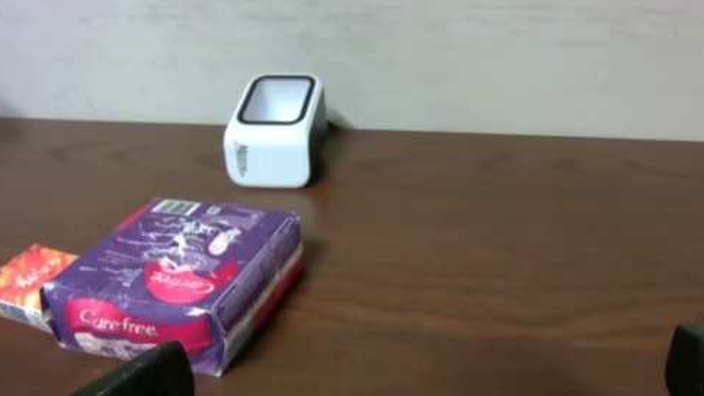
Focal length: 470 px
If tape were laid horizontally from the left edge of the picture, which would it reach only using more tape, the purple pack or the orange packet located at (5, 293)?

The purple pack.

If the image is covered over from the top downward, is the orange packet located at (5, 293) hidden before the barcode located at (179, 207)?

No.

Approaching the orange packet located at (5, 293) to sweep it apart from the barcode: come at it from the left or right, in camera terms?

Right.

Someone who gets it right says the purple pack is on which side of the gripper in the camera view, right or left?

Left.

